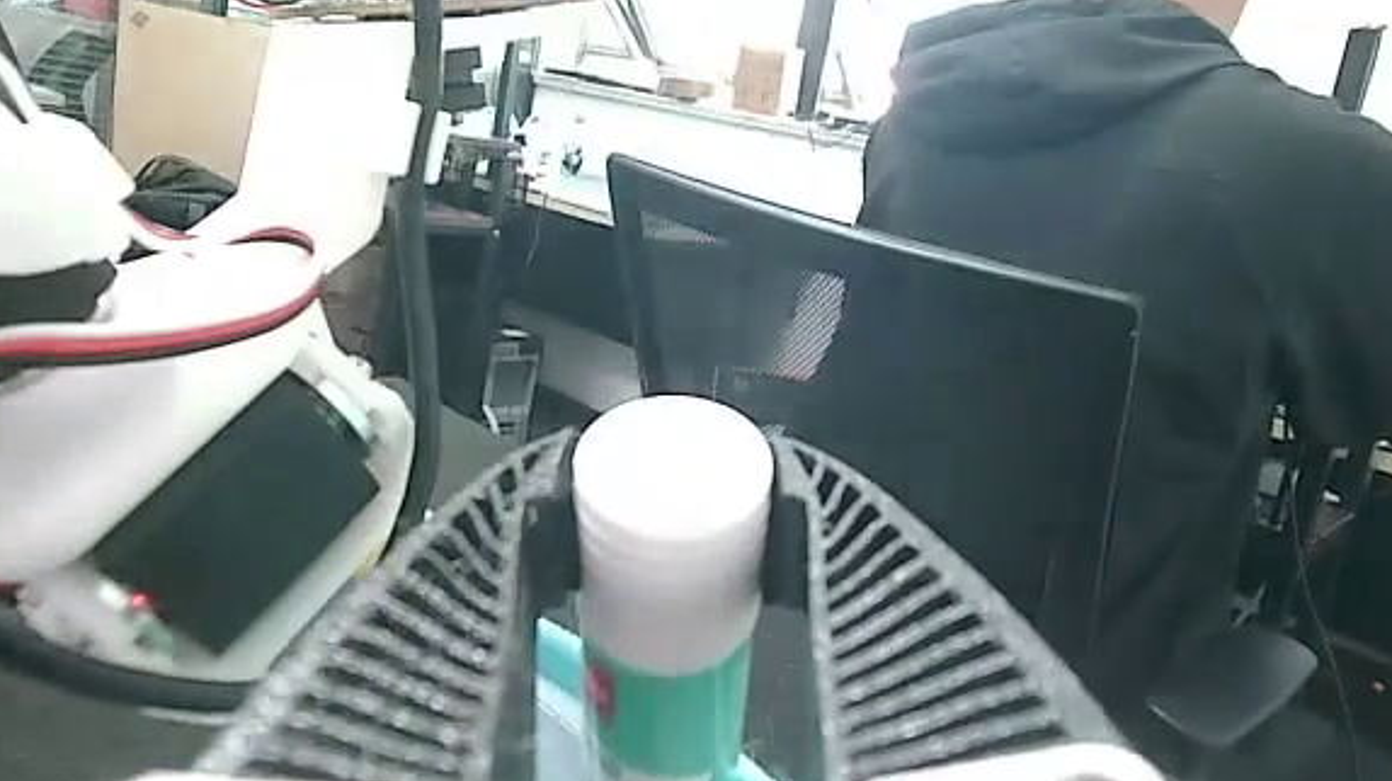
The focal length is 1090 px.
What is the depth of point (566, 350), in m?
2.161
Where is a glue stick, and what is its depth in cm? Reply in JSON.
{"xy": [670, 471], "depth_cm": 12.0}
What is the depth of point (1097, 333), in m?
0.649
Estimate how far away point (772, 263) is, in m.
0.769
